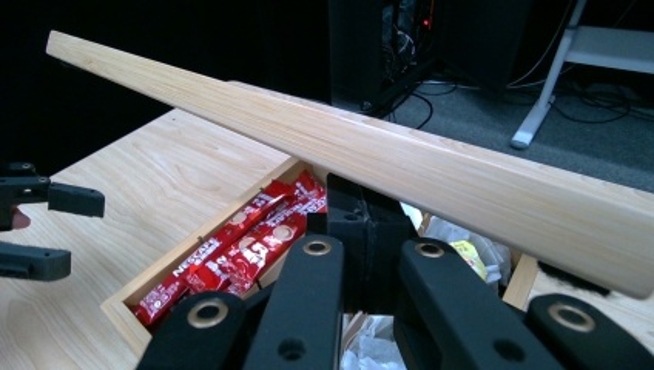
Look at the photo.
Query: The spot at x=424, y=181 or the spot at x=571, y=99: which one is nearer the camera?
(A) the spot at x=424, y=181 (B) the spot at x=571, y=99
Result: A
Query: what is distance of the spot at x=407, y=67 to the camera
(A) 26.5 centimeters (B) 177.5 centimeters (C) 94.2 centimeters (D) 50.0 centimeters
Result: B
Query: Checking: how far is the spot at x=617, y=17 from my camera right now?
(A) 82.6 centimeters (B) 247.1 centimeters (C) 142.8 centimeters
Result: C
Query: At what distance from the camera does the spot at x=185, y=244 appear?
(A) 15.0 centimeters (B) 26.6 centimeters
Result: B
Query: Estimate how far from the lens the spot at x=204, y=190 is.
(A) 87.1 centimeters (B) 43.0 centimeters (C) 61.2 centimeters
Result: B
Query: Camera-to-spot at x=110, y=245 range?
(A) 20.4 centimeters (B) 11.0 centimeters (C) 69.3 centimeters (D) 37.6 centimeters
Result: D
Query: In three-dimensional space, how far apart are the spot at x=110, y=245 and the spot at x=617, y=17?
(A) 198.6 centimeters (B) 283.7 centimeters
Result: A
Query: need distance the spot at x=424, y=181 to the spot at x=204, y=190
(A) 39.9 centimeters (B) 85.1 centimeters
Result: A
